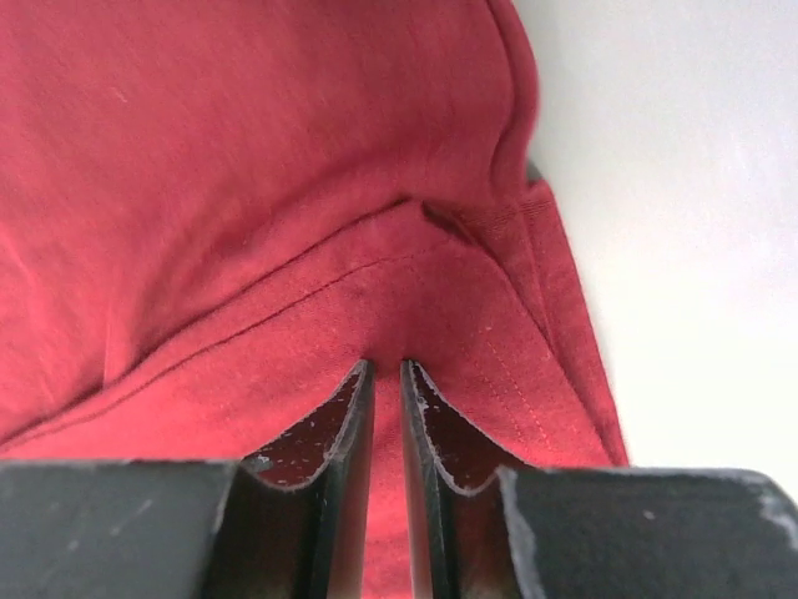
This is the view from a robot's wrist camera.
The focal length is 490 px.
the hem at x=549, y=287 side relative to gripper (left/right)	right
